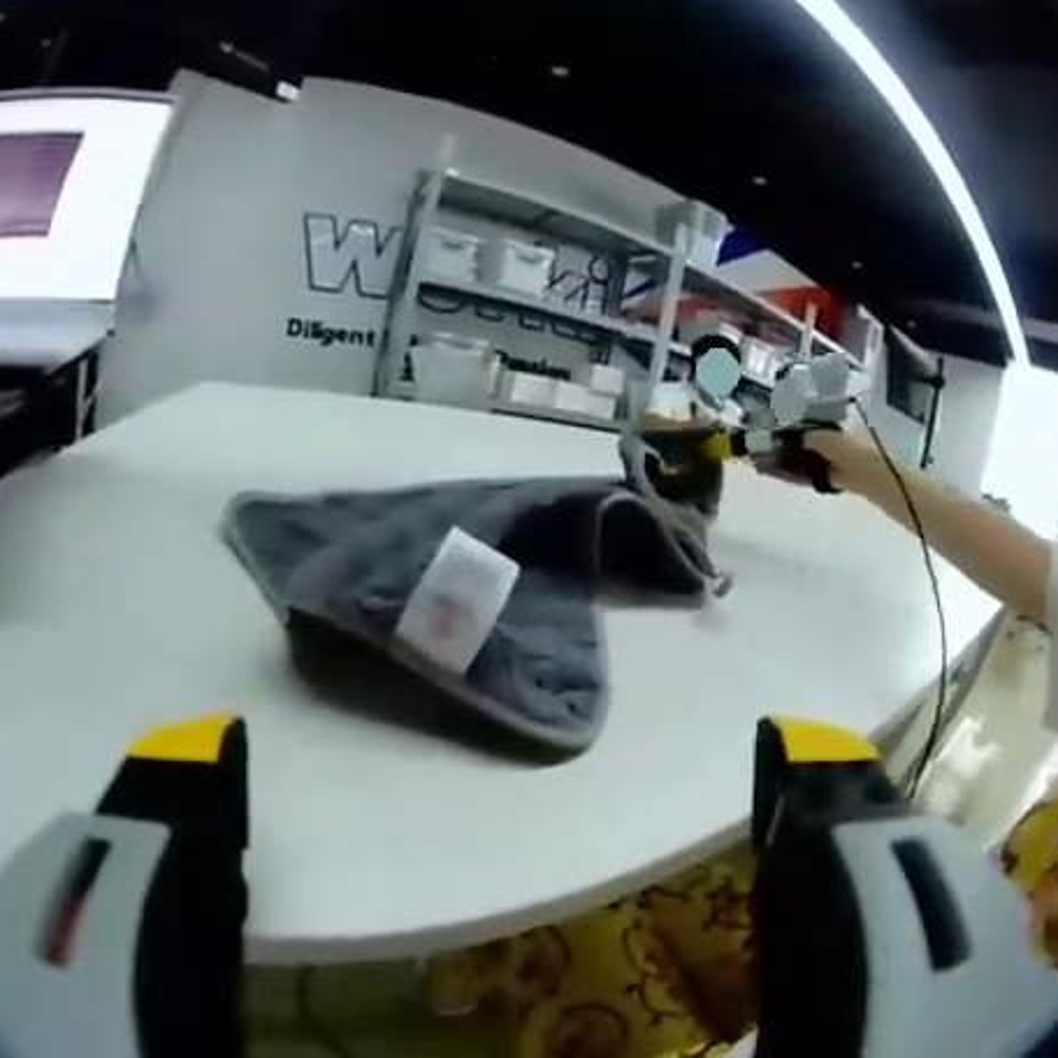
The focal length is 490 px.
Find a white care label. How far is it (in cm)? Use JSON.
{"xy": [458, 599], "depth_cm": 17.4}
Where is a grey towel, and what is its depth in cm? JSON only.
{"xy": [339, 560], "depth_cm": 21.4}
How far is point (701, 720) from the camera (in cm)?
21.0
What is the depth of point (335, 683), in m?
0.19
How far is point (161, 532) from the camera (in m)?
0.27
